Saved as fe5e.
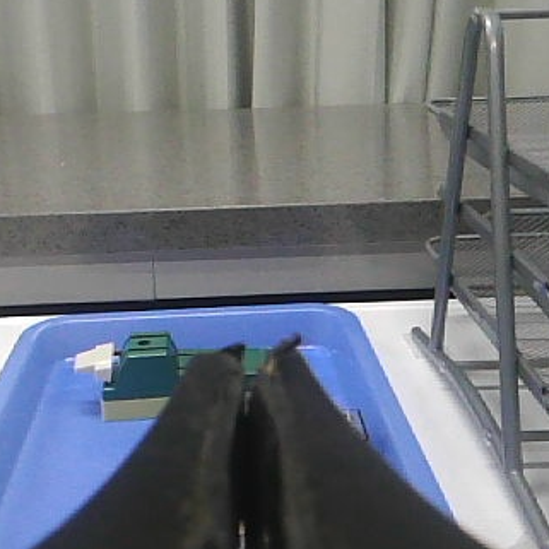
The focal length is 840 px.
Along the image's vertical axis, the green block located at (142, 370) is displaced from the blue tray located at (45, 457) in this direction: up.
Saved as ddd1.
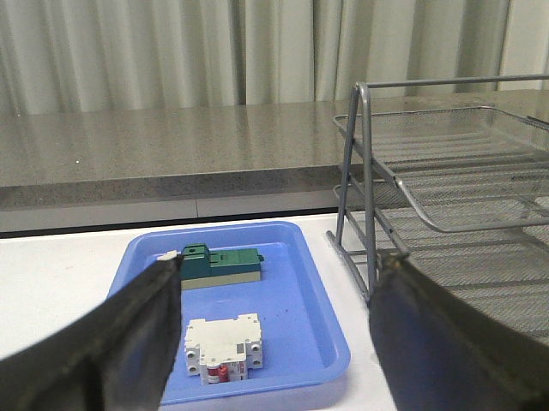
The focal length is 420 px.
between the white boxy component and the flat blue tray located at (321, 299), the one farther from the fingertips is the flat blue tray.
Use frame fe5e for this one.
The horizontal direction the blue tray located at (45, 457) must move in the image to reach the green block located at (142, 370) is right.
